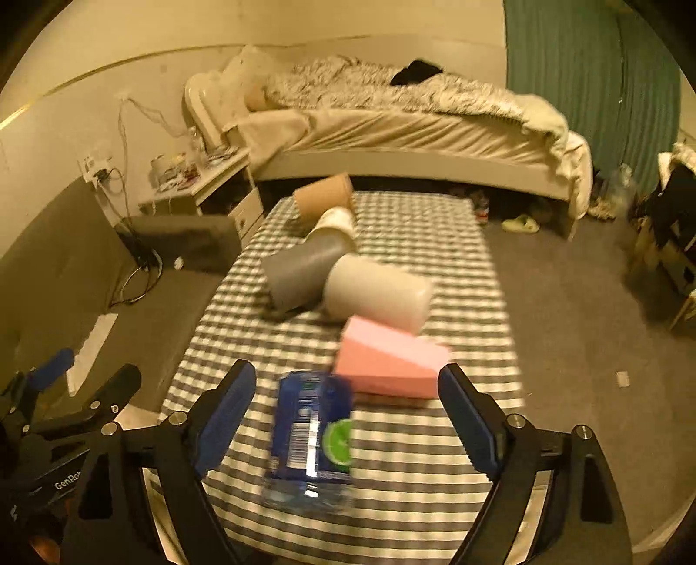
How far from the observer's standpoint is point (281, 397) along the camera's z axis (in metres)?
0.19

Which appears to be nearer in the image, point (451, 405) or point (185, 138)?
point (451, 405)

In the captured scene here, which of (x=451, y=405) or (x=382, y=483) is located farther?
(x=382, y=483)

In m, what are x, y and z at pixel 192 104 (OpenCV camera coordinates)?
(-0.802, -0.963, 0.953)

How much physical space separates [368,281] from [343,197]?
0.19 metres

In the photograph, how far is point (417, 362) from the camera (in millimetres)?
211

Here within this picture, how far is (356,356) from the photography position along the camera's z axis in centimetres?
21.6

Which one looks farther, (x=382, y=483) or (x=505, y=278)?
(x=505, y=278)

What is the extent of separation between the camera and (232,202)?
1.25 m

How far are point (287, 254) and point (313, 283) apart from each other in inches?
1.80

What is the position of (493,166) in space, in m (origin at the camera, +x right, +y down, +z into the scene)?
(0.684, -0.591, 1.028)

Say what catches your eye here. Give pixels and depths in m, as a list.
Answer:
- blue-labelled plastic bottle [315,439]: 0.166 m
- pink cup [391,363]: 0.212 m

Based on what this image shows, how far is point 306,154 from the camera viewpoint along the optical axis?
3.910ft

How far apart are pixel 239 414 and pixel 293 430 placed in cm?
9.3

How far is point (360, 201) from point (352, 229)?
18.0 centimetres

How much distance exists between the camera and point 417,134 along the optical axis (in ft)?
3.41

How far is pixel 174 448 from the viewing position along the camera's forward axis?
2.17 inches

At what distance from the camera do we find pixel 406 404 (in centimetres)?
23.8
